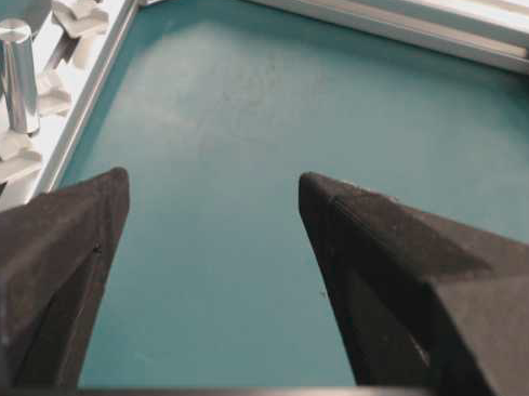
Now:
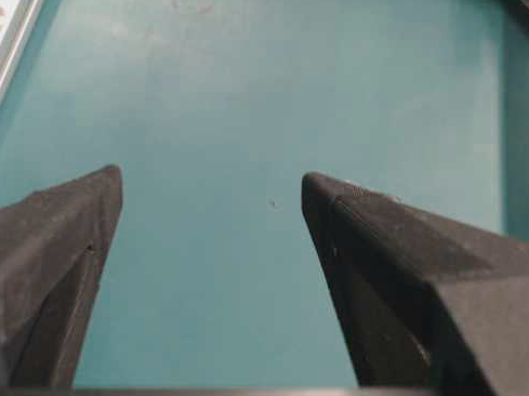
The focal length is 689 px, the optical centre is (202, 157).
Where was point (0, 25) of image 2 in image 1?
[65, 111]
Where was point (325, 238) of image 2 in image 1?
on the gripper
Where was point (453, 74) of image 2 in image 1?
[498, 171]
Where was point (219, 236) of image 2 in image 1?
[270, 325]
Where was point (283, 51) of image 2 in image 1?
[331, 144]
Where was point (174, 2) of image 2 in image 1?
[226, 95]
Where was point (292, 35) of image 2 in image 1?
[339, 129]
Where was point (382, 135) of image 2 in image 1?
hidden
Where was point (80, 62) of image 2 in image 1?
[135, 148]
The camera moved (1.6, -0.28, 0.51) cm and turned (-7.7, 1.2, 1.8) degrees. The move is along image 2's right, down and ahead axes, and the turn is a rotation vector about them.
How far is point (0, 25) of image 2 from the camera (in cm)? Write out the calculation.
Same point in image 1: (65, 111)
Lens distortion: small
With the camera's turn undone = (65, 111) rotated by (7.7, -1.2, -1.8) degrees = (44, 21)
Shift in x = 44 - 0 = 44 px
Pixels from centre = 44 - 202 = -158 px
Depth = (focal length * move right - pixels from centre * move ahead) / shift = (689 * 1.6 - (-158) * 0.51) / 44 = (1102.4 - (-80.58)) / 44 = 1182.98 / 44 = 26.9 cm
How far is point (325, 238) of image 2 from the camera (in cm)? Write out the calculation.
Same point in image 1: it moves with the camera, so can't triangulate
Estimated depth ~ 14.3 cm
